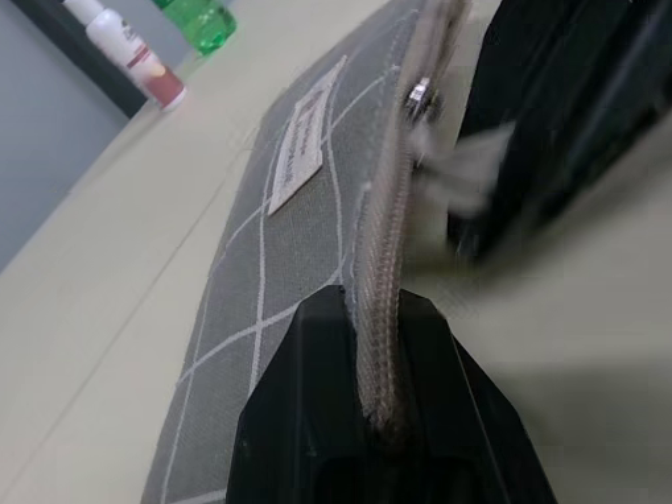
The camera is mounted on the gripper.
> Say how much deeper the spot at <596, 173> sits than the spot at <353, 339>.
Around 3.3 centimeters, I think.
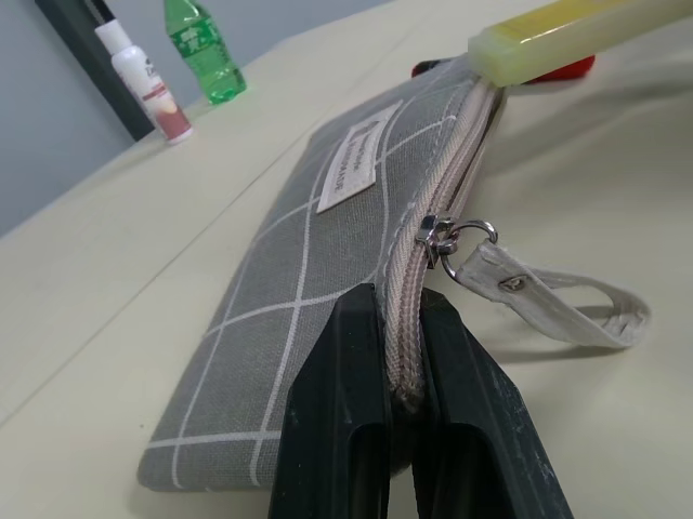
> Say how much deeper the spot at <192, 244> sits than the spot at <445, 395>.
Around 21.0 centimeters, I think.
